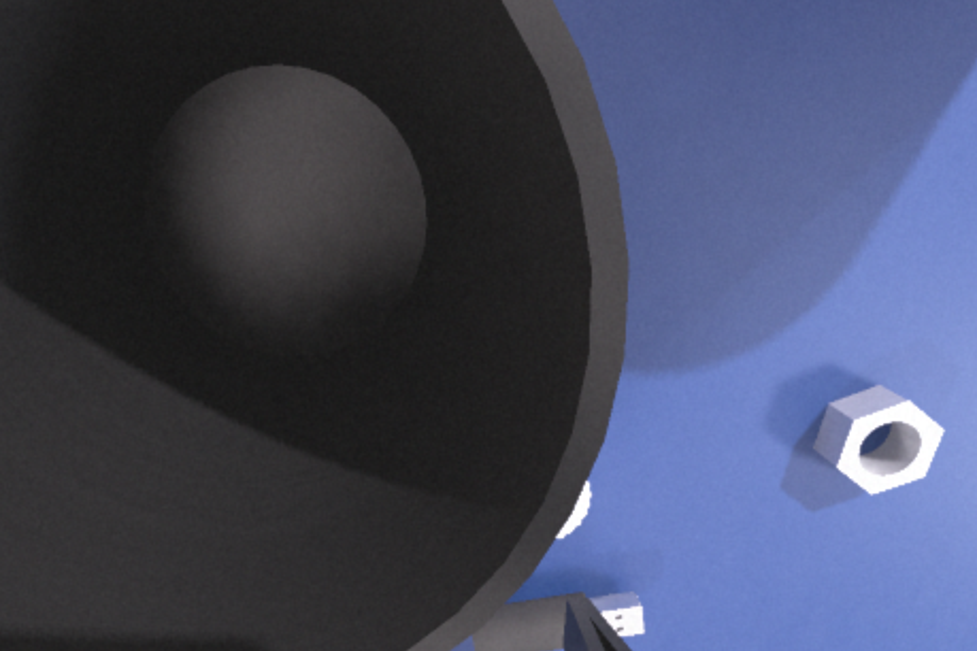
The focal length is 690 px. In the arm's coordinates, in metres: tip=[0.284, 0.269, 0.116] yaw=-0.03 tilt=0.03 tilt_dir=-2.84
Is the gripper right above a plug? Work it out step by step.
Plug: pixel (545, 624)
Spot straight below the gripper: (369, 490)
Offset right in the picture ≈ 0.042 m
Offset up in the picture ≈ -0.029 m
Picture right, in the arm's axes = (cos(yaw), sin(yaw)) = (cos(-0.03), sin(-0.03)) = (1.000, -0.030)
Picture up, in the arm's axes = (-sin(yaw), cos(yaw)) = (0.030, 1.000)
Move = offset right × picture right + offset up × picture up = 0.042 × (1.000, -0.030) + (-0.029) × (0.030, 1.000) = (0.041, -0.030) m
New position = tip + move = (0.284, 0.269) + (0.041, -0.030) = (0.325, 0.239) m
Distance to move = √(0.041² + (-0.030)²) = 0.051 m
Lined up (within 0.02 m)? 0.051 ≥ 0.02, so no
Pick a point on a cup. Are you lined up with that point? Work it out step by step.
Cup: pixel (188, 258)
Spot straight below the gripper: (369, 490)
Offset right in the picture ≈ -0.037 m
Offset up in the picture ≈ 0.057 m
Picture right, in the arm's axes = (cos(yaw), sin(yaw)) = (cos(-0.03), sin(-0.03)) = (1.000, -0.030)
Picture up, in the arm's axes = (-sin(yaw), cos(yaw)) = (0.030, 1.000)
Move = offset right × picture right + offset up × picture up = -0.037 × (1.000, -0.030) + 0.057 × (0.030, 1.000) = (-0.035, 0.058) m
New position = tip + move = (0.284, 0.269) + (-0.035, 0.058) = (0.249, 0.327) m
Distance to move = √((-0.035)² + 0.058²) = 0.068 m
Lined up (within 0.02 m)? 0.068 ≥ 0.02, so no
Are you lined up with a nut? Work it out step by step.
Nut: pixel (897, 447)
Spot straight below the gripper: (369, 490)
Offset right in the picture ≈ 0.119 m
Offset up in the picture ≈ 0.015 m
Picture right, in the arm's axes = (cos(yaw), sin(yaw)) = (cos(-0.03), sin(-0.03)) = (1.000, -0.030)
Picture up, in the arm's axes = (-sin(yaw), cos(yaw)) = (0.030, 1.000)
Move = offset right × picture right + offset up × picture up = 0.119 × (1.000, -0.030) + 0.015 × (0.030, 1.000) = (0.119, 0.011) m
New position = tip + move = (0.284, 0.269) + (0.119, 0.011) = (0.403, 0.280) m
Distance to move = √(0.119² + 0.011²) = 0.120 m
Lined up (within 0.02 m)? 0.120 ≥ 0.02, so no
